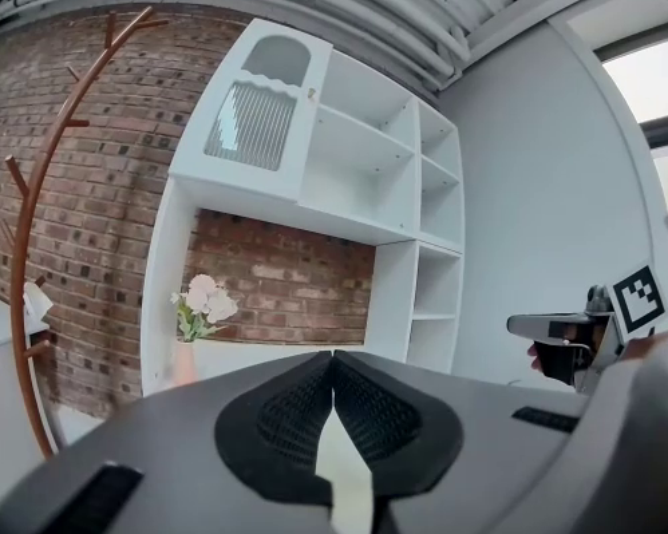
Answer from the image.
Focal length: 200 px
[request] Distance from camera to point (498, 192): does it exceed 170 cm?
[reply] no
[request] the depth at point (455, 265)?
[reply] 76.5 cm
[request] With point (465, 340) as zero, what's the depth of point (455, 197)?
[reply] -21.4 cm
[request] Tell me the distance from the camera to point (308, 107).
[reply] 45.7 cm
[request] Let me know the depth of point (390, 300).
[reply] 71.8 cm
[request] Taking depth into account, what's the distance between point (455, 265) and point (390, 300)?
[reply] 32.4 cm
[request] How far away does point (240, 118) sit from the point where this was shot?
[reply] 39.2 cm
